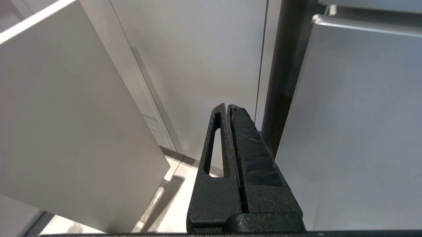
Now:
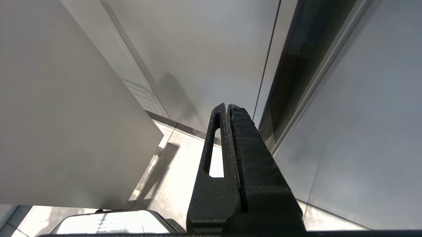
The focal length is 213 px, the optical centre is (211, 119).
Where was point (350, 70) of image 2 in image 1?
[309, 89]
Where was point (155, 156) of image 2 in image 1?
[161, 188]
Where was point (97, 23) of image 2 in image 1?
[126, 66]
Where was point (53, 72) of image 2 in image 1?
[91, 100]
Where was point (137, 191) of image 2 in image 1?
[141, 223]
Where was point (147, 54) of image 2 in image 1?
[163, 90]
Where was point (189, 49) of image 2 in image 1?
[197, 85]
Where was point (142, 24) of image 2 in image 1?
[162, 66]
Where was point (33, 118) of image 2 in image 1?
[70, 135]
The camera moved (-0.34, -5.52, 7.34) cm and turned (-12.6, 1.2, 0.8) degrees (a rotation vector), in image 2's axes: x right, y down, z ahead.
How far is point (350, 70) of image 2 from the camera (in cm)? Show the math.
Same point in image 1: (309, 89)
Lens distortion: small
Corrected for the turn = (309, 89) rotated by (12.6, -1.2, -0.8) degrees = (308, 38)
Parallax in x = 308 − 350 = -42 px
Pixels from centre = 308 − 211 = 97 px
Depth = (focal length × move right − pixels from centre × move ahead) / parallax = (213 × (-0.34) − 97 × 7.34) / (-42) = (-72.42 − 711.98) / (-42) = -784.4 / (-42) = 18.7 cm
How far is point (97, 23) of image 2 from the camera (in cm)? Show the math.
Same point in image 1: (126, 66)
Lens distortion: small
Corrected for the turn = (126, 66) rotated by (12.6, -1.2, -0.8) degrees = (112, 13)
Parallax in x = 112 − 97 = 15 px
Pixels from centre = 112 − 211 = -99 px
Depth = (focal length × move right − pixels from centre × move ahead) / parallax = (213 × (-0.34) − (-99) × 7.34) / 15 = (-72.42 − (-726.66)) / 15 = 654.24 / 15 = 43.6 cm
